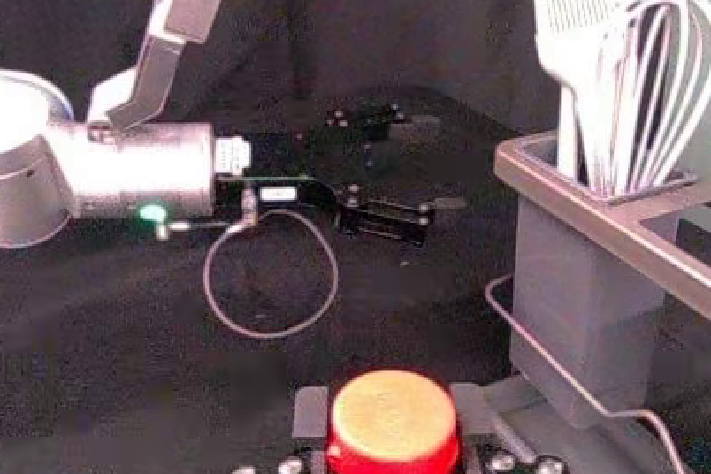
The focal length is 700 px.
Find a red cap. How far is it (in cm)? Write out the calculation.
Position in the image: (393, 446)
Endpoints: (328, 450), (458, 450)
Size in pixels = 458 − 328 = 130 px
True size ≈ 2.6 cm
Distance = focal length × true size / size in pixels = 700 × 2.6 / 130 = 14.0 cm
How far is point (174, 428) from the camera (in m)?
0.391
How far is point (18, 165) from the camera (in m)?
0.379
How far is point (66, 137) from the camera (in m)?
0.387
